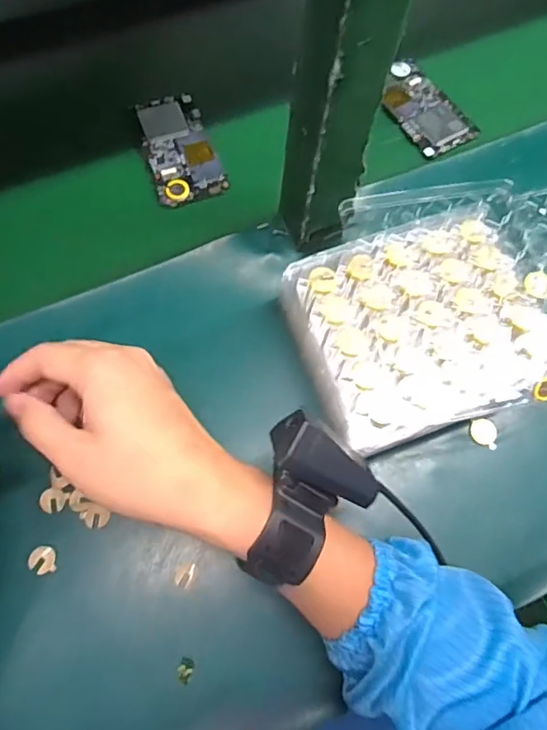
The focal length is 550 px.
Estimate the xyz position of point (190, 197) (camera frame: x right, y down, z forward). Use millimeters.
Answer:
(-77, -155, 506)

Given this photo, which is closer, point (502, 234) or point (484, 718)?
point (484, 718)

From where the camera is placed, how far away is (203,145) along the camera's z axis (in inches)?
20.54

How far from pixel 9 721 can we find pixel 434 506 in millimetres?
320

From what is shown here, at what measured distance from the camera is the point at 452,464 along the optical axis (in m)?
0.432

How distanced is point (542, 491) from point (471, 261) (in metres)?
0.186

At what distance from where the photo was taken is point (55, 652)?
1.244 feet

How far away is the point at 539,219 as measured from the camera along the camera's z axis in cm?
50.6

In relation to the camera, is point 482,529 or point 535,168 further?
point 535,168

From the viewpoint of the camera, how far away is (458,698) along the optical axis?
30.9 cm

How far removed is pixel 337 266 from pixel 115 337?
18.0 centimetres

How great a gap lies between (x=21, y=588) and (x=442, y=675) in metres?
0.278

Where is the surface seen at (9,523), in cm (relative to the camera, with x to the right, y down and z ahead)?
(-18.6, 11.2, 39.6)

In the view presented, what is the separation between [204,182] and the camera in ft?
1.670

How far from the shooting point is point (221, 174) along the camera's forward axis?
511mm

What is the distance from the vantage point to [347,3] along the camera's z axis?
262mm

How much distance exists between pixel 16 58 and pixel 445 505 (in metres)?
0.591

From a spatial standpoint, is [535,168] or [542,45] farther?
[542,45]

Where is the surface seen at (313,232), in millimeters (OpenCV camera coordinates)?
(33, -108, 443)

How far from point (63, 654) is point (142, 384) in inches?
8.14

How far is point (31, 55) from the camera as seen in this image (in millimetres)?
560

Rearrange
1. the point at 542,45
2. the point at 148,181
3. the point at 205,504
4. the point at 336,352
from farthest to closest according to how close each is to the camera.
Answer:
the point at 542,45 > the point at 148,181 > the point at 336,352 > the point at 205,504

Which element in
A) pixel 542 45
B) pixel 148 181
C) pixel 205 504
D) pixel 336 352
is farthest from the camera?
pixel 542 45
